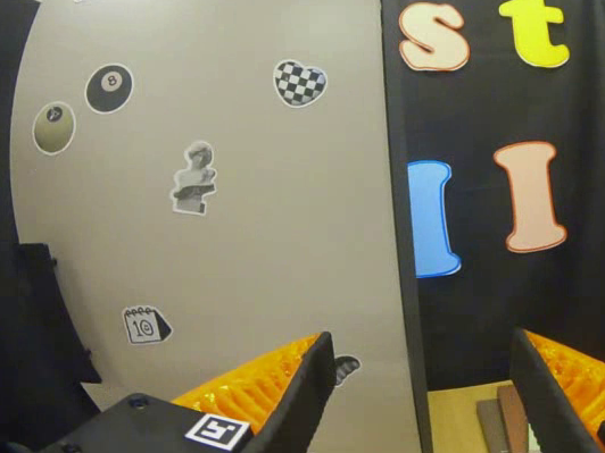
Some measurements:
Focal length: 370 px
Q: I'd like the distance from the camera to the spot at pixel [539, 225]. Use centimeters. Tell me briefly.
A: Maybe 78.4 cm.
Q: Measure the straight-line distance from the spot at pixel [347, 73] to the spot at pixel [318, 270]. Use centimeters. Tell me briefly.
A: Approximately 20.3 cm.
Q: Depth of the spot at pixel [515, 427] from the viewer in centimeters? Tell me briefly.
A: Maybe 50.7 cm.
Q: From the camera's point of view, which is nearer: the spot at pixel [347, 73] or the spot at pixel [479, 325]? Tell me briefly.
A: Going with the spot at pixel [347, 73].
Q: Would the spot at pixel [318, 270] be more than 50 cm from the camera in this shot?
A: no
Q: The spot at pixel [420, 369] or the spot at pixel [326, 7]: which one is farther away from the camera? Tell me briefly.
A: the spot at pixel [420, 369]
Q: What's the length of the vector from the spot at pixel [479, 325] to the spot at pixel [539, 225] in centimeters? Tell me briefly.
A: approx 34.2 cm
